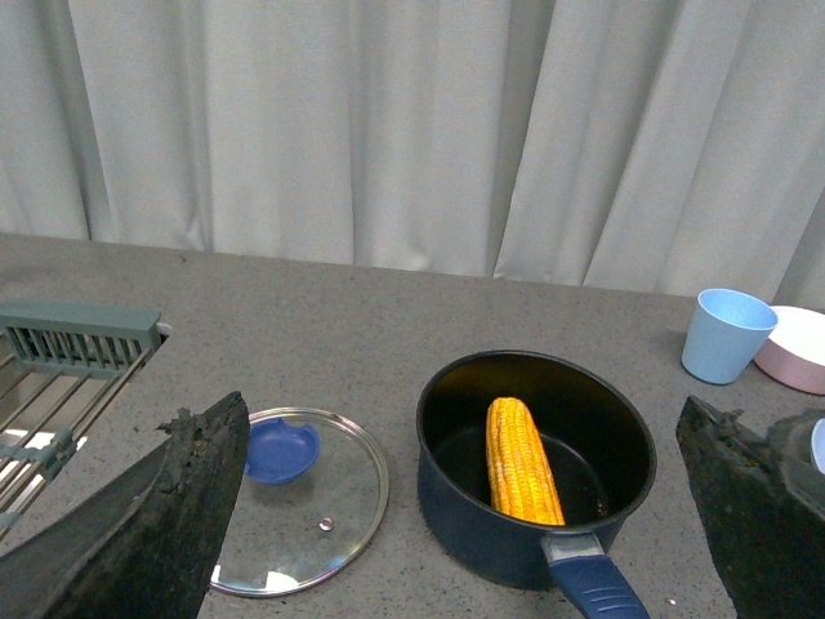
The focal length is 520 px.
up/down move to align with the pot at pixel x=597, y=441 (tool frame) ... down by 23.2 centimetres
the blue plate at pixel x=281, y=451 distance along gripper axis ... 20.4 centimetres
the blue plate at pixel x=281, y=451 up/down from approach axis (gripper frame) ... down by 21.2 centimetres
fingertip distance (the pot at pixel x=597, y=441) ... 35.9 centimetres
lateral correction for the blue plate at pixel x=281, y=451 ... left
